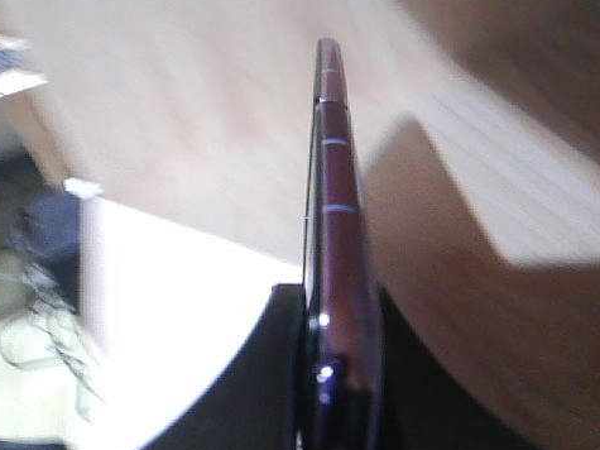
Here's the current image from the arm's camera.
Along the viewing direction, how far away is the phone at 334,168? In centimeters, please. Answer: 10.3 cm
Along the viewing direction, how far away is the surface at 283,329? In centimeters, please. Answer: 9.7 cm
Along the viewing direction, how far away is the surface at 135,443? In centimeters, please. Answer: 21.3 cm
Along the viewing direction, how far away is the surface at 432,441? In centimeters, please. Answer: 6.9 cm
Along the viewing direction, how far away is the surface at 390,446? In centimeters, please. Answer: 7.1 cm
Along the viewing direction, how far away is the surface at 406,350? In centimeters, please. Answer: 9.1 cm
